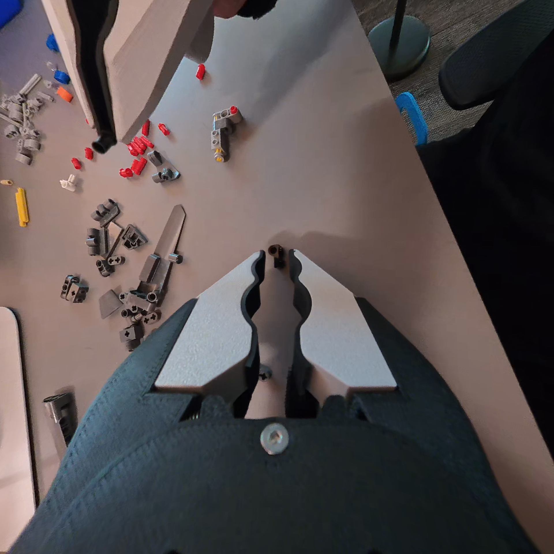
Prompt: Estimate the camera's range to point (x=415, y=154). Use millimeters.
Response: 146

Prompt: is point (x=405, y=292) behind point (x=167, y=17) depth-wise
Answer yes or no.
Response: Yes.

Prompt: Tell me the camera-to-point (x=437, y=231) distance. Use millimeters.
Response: 139

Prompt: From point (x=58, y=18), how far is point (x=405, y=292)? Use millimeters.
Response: 185

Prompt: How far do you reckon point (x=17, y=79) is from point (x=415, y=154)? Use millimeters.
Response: 440

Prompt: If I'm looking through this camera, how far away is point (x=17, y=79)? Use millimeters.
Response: 273

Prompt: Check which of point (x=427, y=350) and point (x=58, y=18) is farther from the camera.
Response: point (x=427, y=350)

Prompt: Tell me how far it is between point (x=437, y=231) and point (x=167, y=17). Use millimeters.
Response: 156

